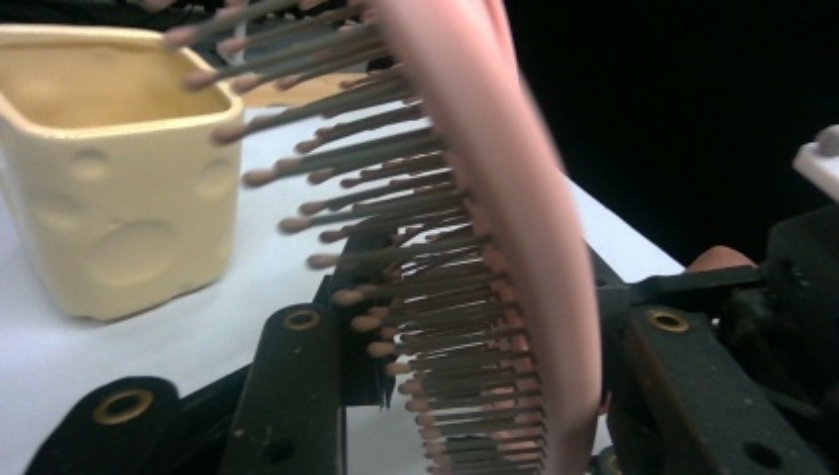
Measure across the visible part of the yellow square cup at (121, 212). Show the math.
Actual span ≈ 13.5 cm
Edges: (121, 28), (121, 315)
Span in pixels = 315 − 28 = 287 px
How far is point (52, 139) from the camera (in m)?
0.139
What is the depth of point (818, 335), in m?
0.122
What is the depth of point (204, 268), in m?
0.226
